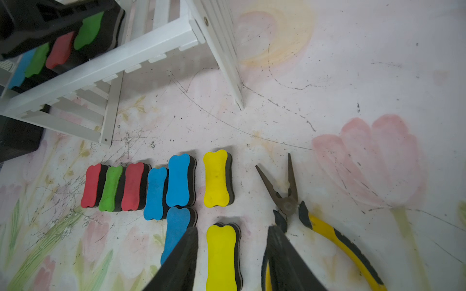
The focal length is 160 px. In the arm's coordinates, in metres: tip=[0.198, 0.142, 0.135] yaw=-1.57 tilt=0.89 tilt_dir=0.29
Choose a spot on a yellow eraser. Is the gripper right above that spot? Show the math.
Yellow eraser: at (224, 279)
Spot straight below the gripper: (263, 223)
Gap right in the image ≈ -0.045 m
Gap up in the image ≈ -0.055 m
Image right, in the arm's axes = (cos(yaw), sin(yaw)) = (cos(-1.57), sin(-1.57)) = (0.001, -1.000)
Image up, in the arm's axes = (-sin(yaw), cos(yaw)) = (1.000, 0.001)
Move = gap right × image right + gap up × image up = -0.045 × (0.001, -1.000) + (-0.055) × (1.000, 0.001) = (-0.055, 0.045) m
Target = tip + move = (0.198, 0.142) + (-0.055, 0.045) = (0.143, 0.187) m
Length of the move = √((-0.055)² + 0.045²) = 0.071 m
Lined up (within 0.02 m)? 0.071 ≥ 0.02, so no
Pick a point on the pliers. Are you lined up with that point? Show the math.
Pliers: at (287, 203)
Spot straight below the gripper: (263, 223)
Gap right in the image ≈ 0.030 m
Gap up in the image ≈ 0.021 m
Image right, in the arm's axes = (cos(yaw), sin(yaw)) = (cos(-1.57), sin(-1.57)) = (0.001, -1.000)
Image up, in the arm's axes = (-sin(yaw), cos(yaw)) = (1.000, 0.001)
Move = gap right × image right + gap up × image up = 0.030 × (0.001, -1.000) + 0.021 × (1.000, 0.001) = (0.021, -0.030) m
Target = tip + move = (0.198, 0.142) + (0.021, -0.030) = (0.219, 0.112) m
Length of the move = √(0.021² + (-0.030)²) = 0.037 m
Lined up (within 0.02 m)? 0.037 ≥ 0.02, so no
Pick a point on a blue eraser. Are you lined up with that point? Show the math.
Blue eraser: at (156, 209)
Spot straight below the gripper: (263, 223)
Gap right in the image ≈ -0.152 m
Gap up in the image ≈ 0.013 m
Image right, in the arm's axes = (cos(yaw), sin(yaw)) = (cos(-1.57), sin(-1.57)) = (0.001, -1.000)
Image up, in the arm's axes = (-sin(yaw), cos(yaw)) = (1.000, 0.001)
Move = gap right × image right + gap up × image up = -0.152 × (0.001, -1.000) + 0.013 × (1.000, 0.001) = (0.013, 0.152) m
Target = tip + move = (0.198, 0.142) + (0.013, 0.152) = (0.211, 0.294) m
Length of the move = √(0.013² + 0.152²) = 0.153 m
Lined up (within 0.02 m)? 0.153 ≥ 0.02, so no
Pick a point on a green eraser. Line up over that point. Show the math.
Green eraser: at (114, 188)
Spot straight below the gripper: (263, 223)
Gap right in the image ≈ -0.243 m
Gap up in the image ≈ 0.043 m
Image right, in the arm's axes = (cos(yaw), sin(yaw)) = (cos(-1.57), sin(-1.57)) = (0.001, -1.000)
Image up, in the arm's axes = (-sin(yaw), cos(yaw)) = (1.000, 0.001)
Move = gap right × image right + gap up × image up = -0.243 × (0.001, -1.000) + 0.043 × (1.000, 0.001) = (0.043, 0.243) m
Target = tip + move = (0.198, 0.142) + (0.043, 0.243) = (0.241, 0.385) m
Length of the move = √(0.043² + 0.243²) = 0.247 m
Lined up already (within 0.02 m)? 0.247 ≥ 0.02, so no
